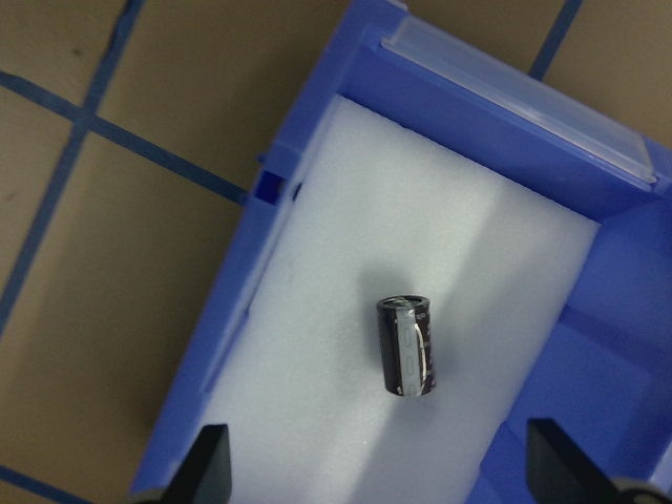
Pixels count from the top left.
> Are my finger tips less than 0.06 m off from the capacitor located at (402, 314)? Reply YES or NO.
NO
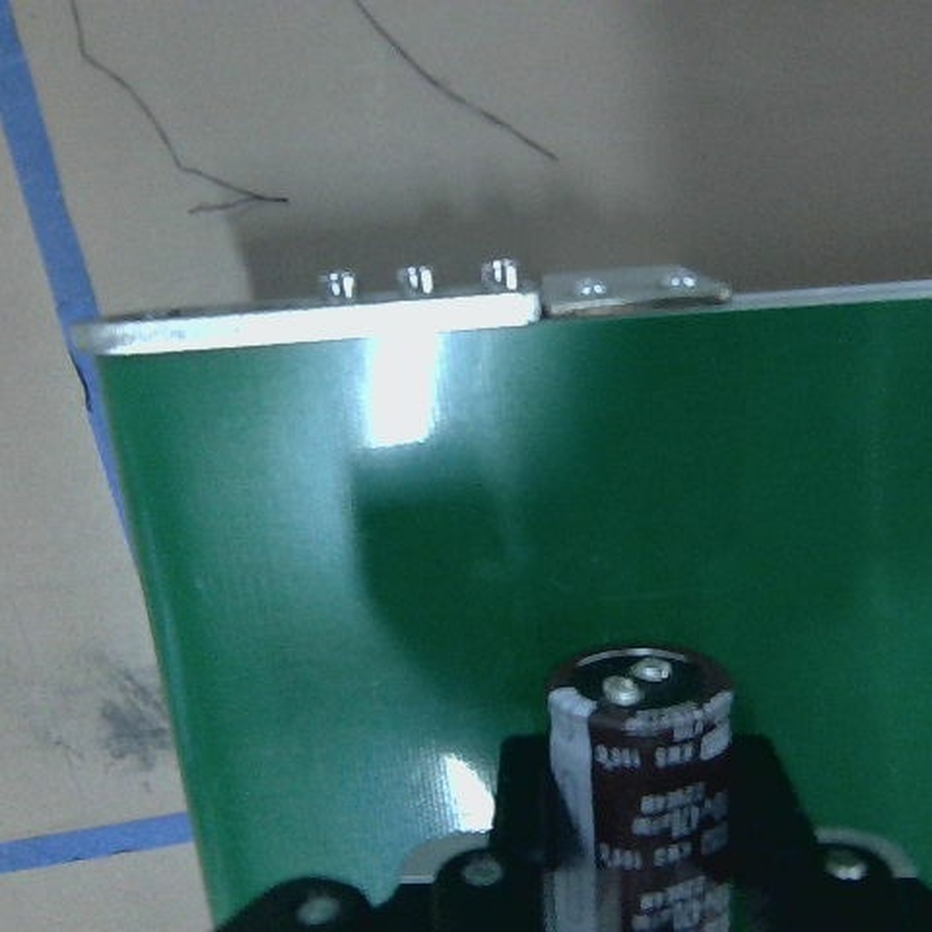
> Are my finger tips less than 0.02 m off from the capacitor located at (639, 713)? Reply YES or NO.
NO
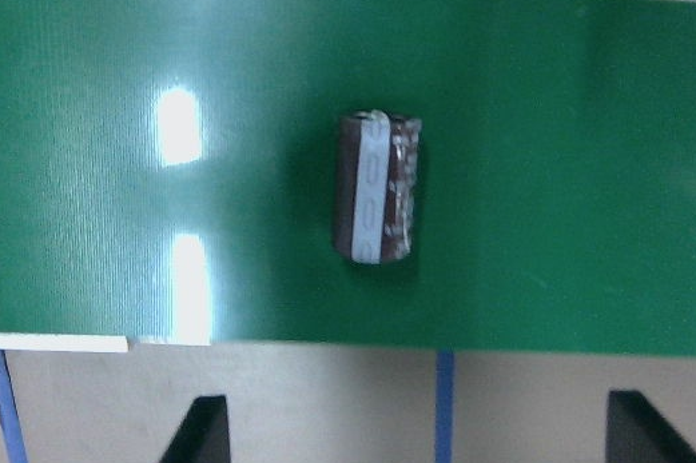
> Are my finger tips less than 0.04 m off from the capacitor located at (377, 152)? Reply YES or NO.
NO
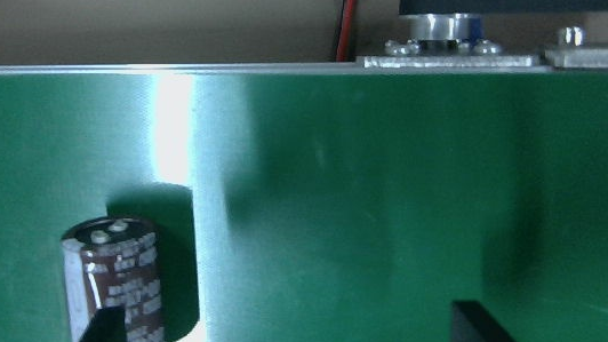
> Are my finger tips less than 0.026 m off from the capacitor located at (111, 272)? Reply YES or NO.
NO
